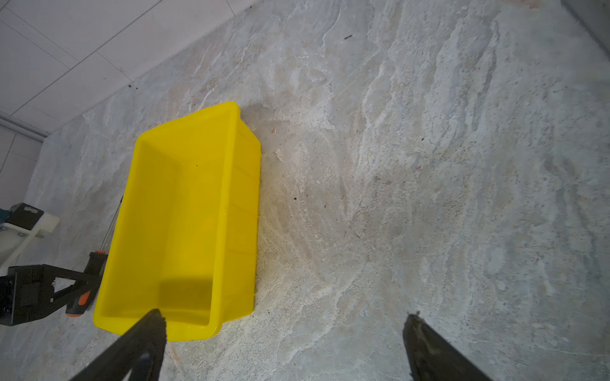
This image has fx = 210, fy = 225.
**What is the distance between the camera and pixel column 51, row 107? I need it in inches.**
Somewhere near 21.9 in.

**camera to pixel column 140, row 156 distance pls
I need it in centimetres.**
I'd estimate 30.7 cm.

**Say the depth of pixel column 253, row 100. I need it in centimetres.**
It's roughly 34.6 cm from the lens.

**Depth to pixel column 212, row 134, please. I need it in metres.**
I'd say 0.296 m.

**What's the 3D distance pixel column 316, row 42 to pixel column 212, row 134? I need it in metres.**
~0.207 m

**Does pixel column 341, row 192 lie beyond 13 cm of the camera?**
Yes.

